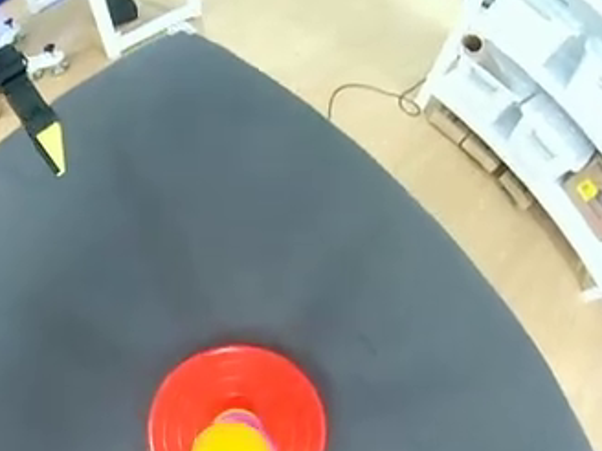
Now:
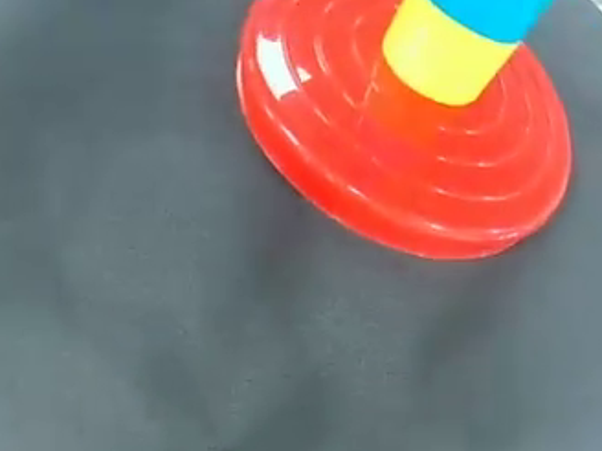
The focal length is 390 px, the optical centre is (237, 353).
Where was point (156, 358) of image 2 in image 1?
out of view
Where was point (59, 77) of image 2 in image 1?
[67, 421]
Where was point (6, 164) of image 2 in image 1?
out of view
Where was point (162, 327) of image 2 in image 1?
out of view
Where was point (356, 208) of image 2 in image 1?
out of view
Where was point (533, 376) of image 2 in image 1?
out of view
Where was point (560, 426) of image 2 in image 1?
out of view
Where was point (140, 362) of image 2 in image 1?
out of view
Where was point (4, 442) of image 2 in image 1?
out of view
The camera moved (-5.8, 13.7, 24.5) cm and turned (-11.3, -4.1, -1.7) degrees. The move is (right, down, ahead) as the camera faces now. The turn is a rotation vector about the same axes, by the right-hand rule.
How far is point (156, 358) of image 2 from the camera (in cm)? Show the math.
In image 1: out of view, so can't triangulate
Estimated depth: about 15.4 cm
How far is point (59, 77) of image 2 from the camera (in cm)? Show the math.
In image 1: (67, 421)
Lens distortion: too large to triangulate
Estimated depth: about 15.1 cm
